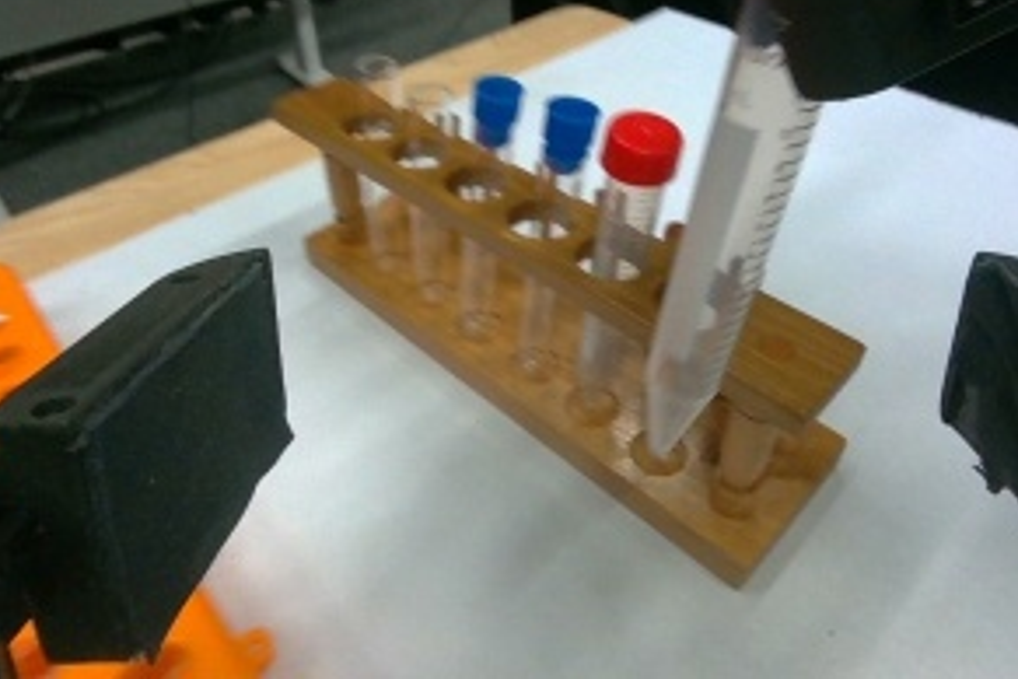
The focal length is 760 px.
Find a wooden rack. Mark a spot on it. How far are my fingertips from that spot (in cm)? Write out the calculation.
Where the fingertips would meet: at (607, 310), depth ≈ 11.4 cm
Wooden rack: at (718, 495), depth ≈ 24.0 cm
Ahead = object depth − fingertip depth = 24.0 − 11.4 = 12.6 cm
Right of the fingertips ≈ 4.6 cm
Down from the fingertips ≈ 6.7 cm
Total distance = √(ahead² + right² + down²) = √(12.6² + 4.6² + 6.7²) = 15.0 cm
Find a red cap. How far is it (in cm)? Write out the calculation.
Position in the image: (641, 145)
Edge pixels: (606, 148), (680, 148)
Size in pixels = 680 − 606 = 74 px
Actual size ≈ 1.9 cm
Distance from the camera = focal length × actual size ÷ size in pixels = 760 × 1.9 ÷ 74 = 19.5 cm
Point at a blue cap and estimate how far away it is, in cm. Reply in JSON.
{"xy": [571, 110], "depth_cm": 22.3}
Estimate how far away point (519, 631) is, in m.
0.229
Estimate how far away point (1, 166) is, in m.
1.591
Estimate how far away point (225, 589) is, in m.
0.239
